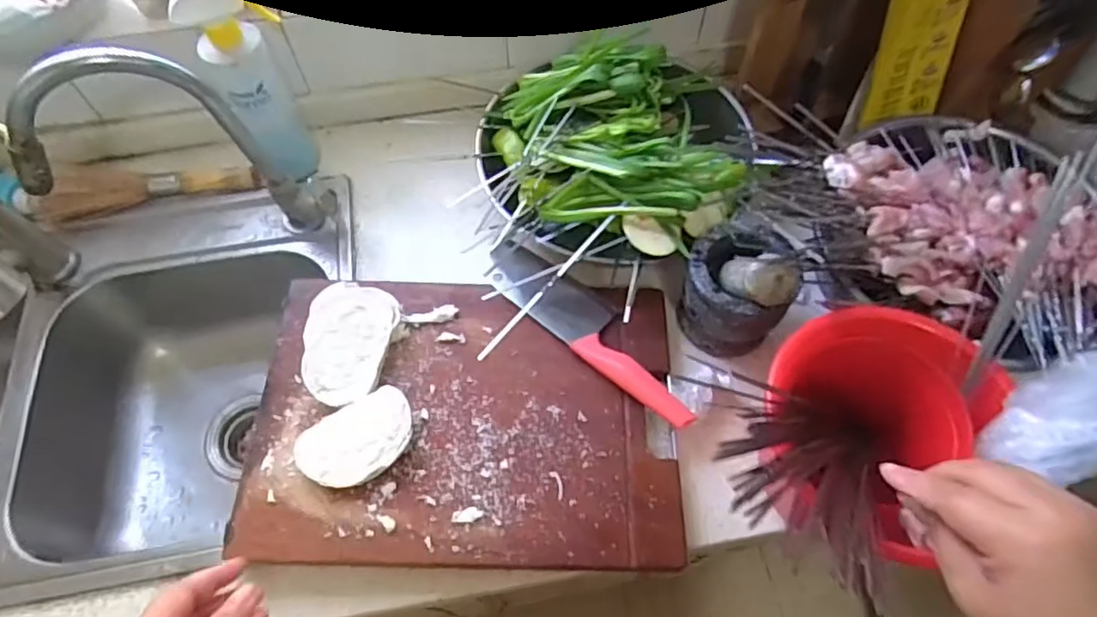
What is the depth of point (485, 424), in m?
0.58
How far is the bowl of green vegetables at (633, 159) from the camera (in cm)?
66.9
